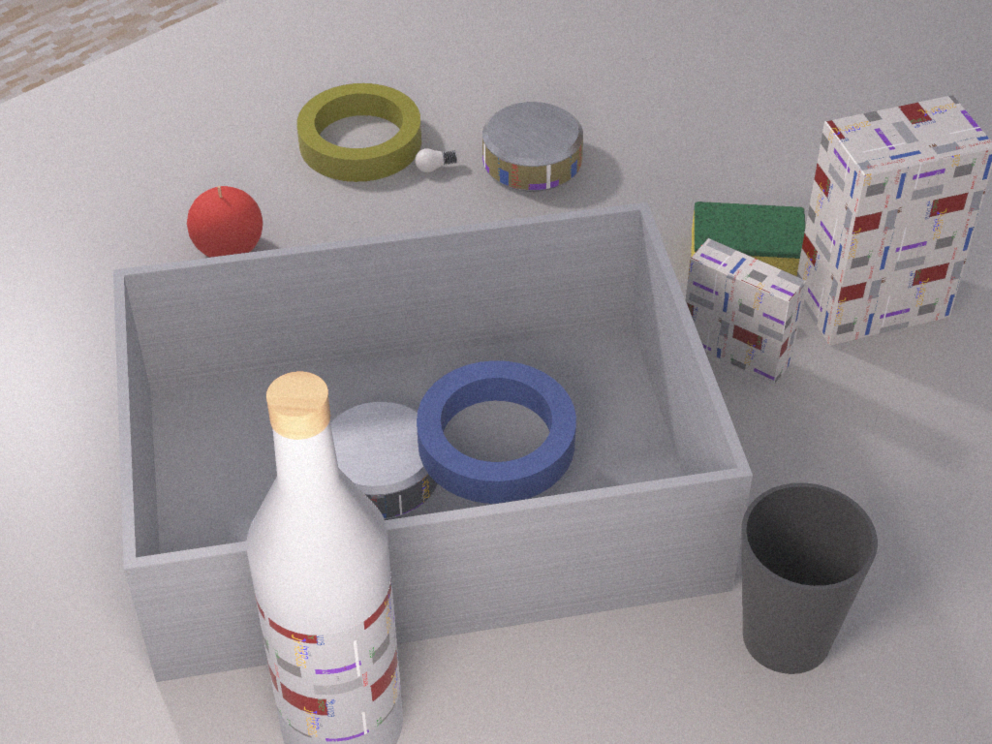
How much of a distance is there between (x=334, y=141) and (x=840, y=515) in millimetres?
609

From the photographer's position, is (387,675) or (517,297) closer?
(387,675)

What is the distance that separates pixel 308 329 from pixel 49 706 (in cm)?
32.6

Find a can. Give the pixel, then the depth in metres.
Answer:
[383, 455], 1.110 metres

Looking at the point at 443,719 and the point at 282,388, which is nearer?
the point at 282,388

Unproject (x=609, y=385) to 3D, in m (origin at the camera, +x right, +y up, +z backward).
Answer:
(0.084, -0.010, -1.203)

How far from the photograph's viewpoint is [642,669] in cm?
103.5

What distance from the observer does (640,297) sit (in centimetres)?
119.8

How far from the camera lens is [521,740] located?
100.1 centimetres

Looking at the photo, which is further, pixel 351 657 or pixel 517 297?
pixel 517 297

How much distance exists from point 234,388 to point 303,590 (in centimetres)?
37.9

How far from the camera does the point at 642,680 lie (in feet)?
3.38

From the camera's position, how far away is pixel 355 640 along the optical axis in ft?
2.92

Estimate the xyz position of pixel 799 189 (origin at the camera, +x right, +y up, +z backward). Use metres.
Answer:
(0.255, 0.153, -1.360)

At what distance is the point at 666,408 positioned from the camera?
1.17m

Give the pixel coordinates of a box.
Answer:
(892, 217)

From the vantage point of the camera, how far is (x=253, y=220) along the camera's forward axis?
4.185 ft

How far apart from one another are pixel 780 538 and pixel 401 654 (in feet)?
0.83

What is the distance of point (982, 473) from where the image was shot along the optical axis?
3.762 ft
